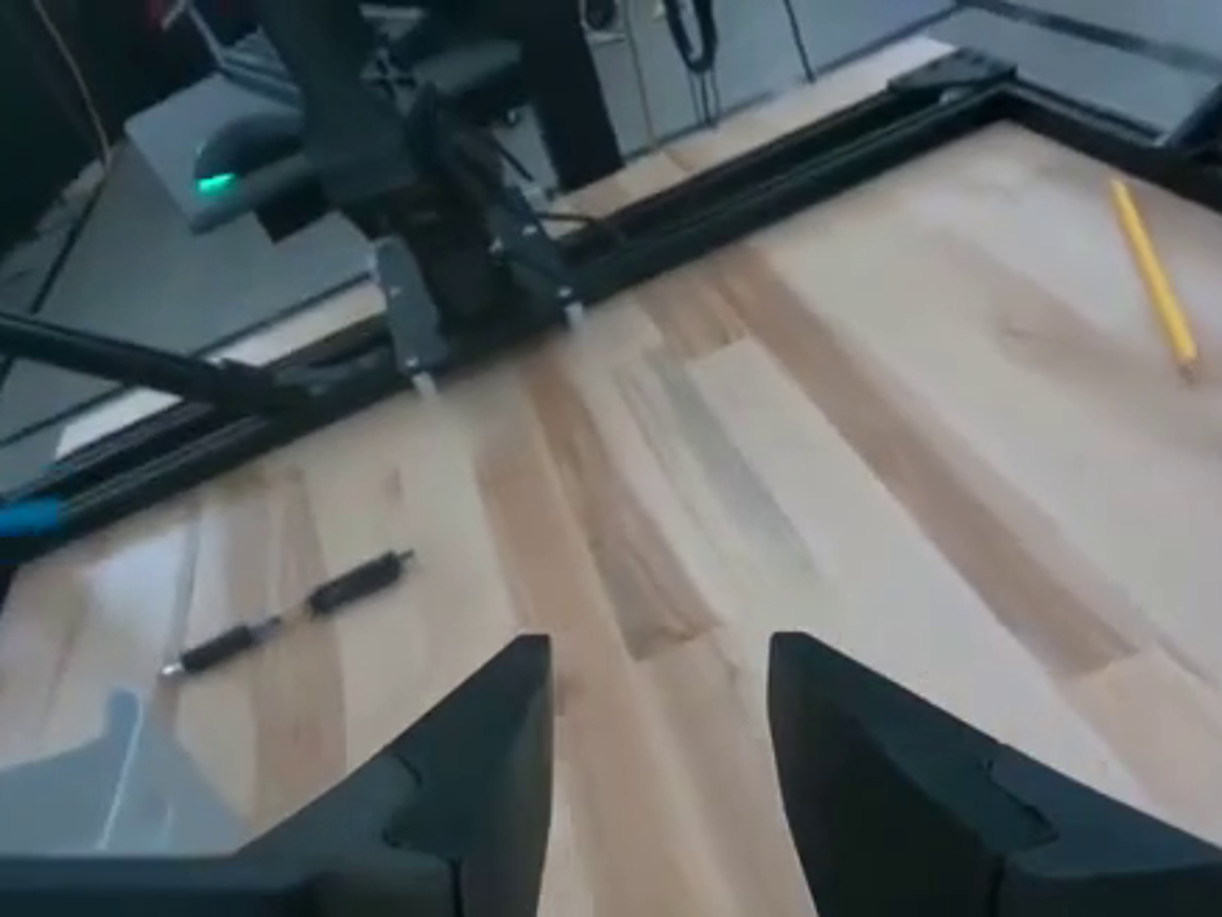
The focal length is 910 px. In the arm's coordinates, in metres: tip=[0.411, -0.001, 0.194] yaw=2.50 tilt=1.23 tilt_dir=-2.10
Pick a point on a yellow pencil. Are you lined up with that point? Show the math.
Yellow pencil: at (1159, 283)
Spot straight below the gripper: below the picture
Offset right in the picture ≈ 0.219 m
Offset up in the picture ≈ 0.322 m
Picture right, in the arm's axes = (cos(yaw), sin(yaw)) = (cos(2.50), sin(2.50)) = (-0.801, 0.598)
Picture up, in the arm's axes = (-sin(yaw), cos(yaw)) = (-0.598, -0.801)
Move = offset right × picture right + offset up × picture up = 0.219 × (-0.801, 0.598) + 0.322 × (-0.598, -0.801) = (-0.368, -0.127) m
New position = tip + move = (0.411, -0.001) + (-0.368, -0.127) = (0.043, -0.128) m
Length of the move = √((-0.368)² + (-0.127)²) = 0.389 m
Lined up (within 0.02 m)? 0.389 ≥ 0.02, so no
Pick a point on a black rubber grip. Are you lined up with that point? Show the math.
Black rubber grip: at (376, 574)
Spot straight below the gripper: below the picture
Offset right in the picture ≈ -0.180 m
Offset up in the picture ≈ 0.256 m
Picture right, in the arm's axes = (cos(yaw), sin(yaw)) = (cos(2.50), sin(2.50)) = (-0.801, 0.598)
Picture up, in the arm's axes = (-sin(yaw), cos(yaw)) = (-0.598, -0.801)
Move = offset right × picture right + offset up × picture up = -0.180 × (-0.801, 0.598) + 0.256 × (-0.598, -0.801) = (-0.009, -0.313) m
New position = tip + move = (0.411, -0.001) + (-0.009, -0.313) = (0.402, -0.314) m
Length of the move = √((-0.009)² + (-0.313)²) = 0.313 m
Lined up (within 0.02 m)? 0.313 ≥ 0.02, so no
